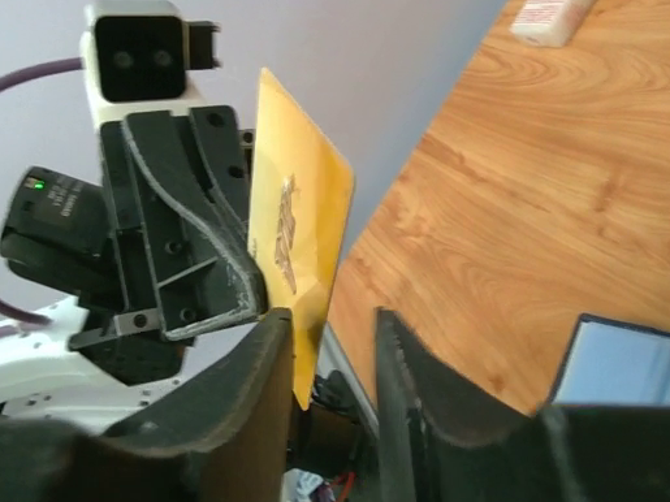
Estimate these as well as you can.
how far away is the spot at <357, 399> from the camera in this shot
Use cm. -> 59.3 cm
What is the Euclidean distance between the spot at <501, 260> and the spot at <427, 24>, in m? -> 0.380 m
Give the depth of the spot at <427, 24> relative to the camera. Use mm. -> 726 mm
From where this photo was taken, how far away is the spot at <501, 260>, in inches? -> 19.6 in
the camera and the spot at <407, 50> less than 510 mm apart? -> No
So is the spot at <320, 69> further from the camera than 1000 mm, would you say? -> No
